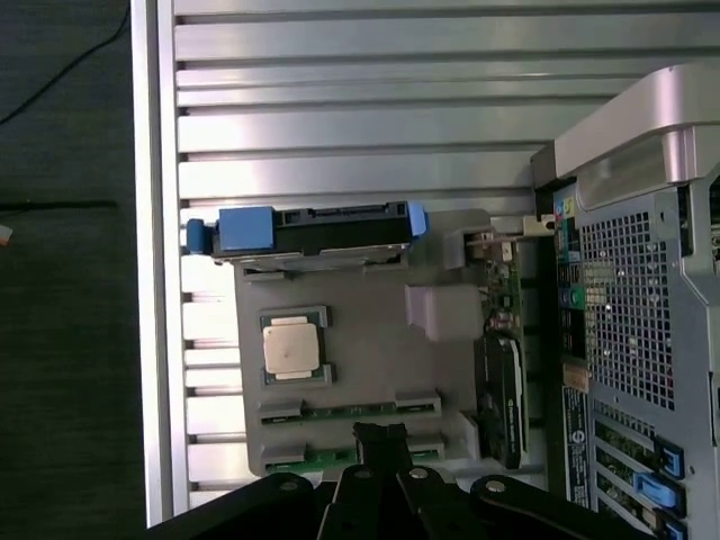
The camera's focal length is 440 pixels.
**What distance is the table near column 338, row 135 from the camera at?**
approximately 381 millimetres

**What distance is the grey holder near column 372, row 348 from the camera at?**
approximately 368 millimetres

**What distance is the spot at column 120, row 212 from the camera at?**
approximately 1221 millimetres

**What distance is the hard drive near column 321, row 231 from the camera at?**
approximately 223 millimetres

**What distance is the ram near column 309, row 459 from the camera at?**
approximately 350 millimetres

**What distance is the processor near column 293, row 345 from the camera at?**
approximately 354 millimetres

